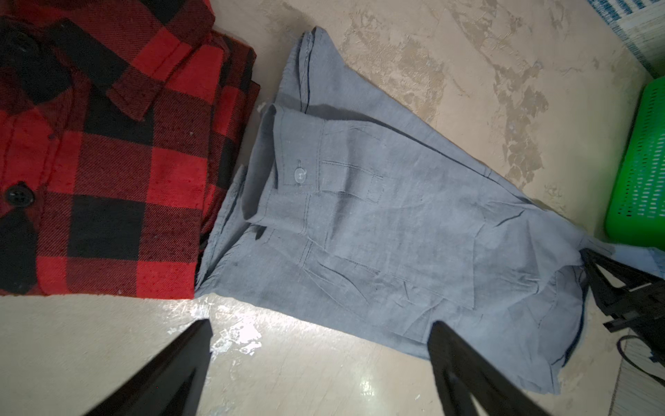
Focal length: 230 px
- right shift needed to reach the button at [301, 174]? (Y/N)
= N
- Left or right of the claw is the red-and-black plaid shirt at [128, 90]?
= left
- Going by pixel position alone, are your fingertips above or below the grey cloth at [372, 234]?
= below
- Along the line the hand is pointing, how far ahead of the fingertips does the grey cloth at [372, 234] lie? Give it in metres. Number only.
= 0.148
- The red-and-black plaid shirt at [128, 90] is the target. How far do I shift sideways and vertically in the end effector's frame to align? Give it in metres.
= left: 0.118 and up: 0.081
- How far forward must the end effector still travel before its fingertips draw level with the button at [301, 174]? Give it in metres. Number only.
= 0.125
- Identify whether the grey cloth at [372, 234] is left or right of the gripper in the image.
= right
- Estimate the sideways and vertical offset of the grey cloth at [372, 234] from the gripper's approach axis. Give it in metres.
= right: 0.060 and down: 0.056
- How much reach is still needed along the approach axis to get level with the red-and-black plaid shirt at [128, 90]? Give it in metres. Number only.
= 0.100
